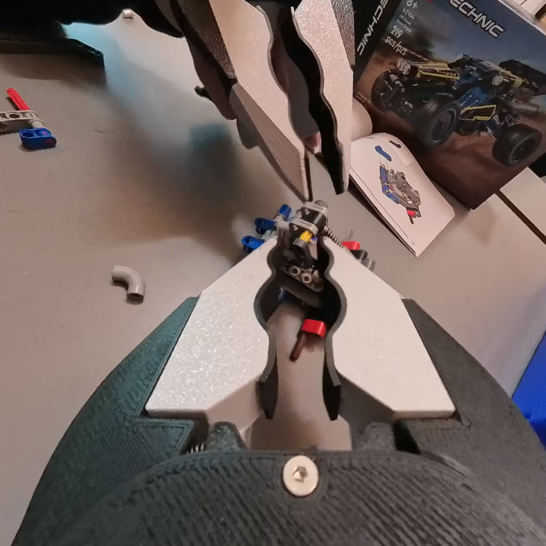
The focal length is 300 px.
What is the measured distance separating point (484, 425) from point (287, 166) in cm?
13.3

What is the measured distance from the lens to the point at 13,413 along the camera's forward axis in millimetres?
128

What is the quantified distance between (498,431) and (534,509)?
0.013m

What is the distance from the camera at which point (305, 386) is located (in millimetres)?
166

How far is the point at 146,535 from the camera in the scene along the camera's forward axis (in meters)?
0.046

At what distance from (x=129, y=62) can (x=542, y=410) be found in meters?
0.387

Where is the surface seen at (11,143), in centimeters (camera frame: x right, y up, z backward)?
(-14.7, 7.5, -18.7)

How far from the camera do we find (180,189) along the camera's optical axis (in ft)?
0.683

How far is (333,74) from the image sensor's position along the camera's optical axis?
0.153 meters

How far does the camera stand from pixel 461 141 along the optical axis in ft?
0.932

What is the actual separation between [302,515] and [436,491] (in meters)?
0.022

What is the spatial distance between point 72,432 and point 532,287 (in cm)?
37.8

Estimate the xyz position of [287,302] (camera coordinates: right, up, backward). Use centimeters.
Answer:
(1.2, -1.8, -18.9)

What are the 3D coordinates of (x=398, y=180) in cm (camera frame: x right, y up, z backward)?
(12.8, 9.2, -28.3)

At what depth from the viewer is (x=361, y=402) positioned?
6.6 cm

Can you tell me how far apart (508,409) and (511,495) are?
0.018 meters

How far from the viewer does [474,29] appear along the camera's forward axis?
0.770ft

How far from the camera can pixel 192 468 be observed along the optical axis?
0.053 meters
